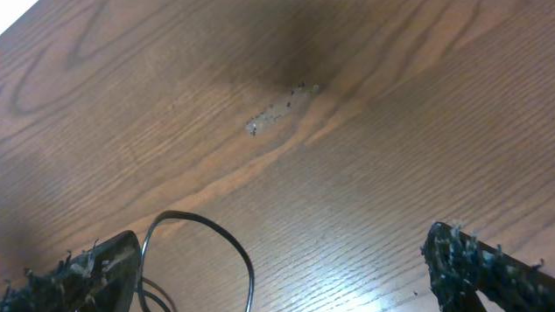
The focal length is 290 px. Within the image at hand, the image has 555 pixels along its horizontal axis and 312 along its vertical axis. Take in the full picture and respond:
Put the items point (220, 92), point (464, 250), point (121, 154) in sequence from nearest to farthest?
1. point (464, 250)
2. point (220, 92)
3. point (121, 154)

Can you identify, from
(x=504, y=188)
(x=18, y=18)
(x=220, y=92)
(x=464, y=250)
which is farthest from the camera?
(x=18, y=18)

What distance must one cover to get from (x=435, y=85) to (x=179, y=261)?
0.303 metres

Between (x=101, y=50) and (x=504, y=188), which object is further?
(x=101, y=50)

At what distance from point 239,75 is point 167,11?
120 millimetres

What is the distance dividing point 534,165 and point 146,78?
0.383 m

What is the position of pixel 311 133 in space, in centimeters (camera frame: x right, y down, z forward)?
(3.2, -2.2, 27.5)

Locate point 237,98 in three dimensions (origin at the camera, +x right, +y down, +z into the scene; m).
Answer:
(-0.041, -0.060, 0.295)

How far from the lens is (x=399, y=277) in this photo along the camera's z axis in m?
0.249

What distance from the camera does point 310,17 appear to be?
0.283 m

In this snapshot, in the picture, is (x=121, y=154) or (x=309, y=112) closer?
(x=309, y=112)

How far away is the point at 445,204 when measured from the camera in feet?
0.806

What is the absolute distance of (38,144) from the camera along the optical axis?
13.72 inches

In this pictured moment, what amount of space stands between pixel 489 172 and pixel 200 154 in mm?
269

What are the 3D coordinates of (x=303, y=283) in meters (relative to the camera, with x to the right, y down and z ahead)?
(0.024, 0.120, 0.267)

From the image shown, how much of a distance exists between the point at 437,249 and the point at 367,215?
0.576 feet

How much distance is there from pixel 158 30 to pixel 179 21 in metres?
0.027

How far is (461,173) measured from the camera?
244 mm

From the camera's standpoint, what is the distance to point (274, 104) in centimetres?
28.5

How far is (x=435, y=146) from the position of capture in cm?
25.0

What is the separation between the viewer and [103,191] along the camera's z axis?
1.060ft

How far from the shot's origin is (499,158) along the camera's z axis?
0.239 meters

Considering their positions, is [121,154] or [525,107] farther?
[121,154]
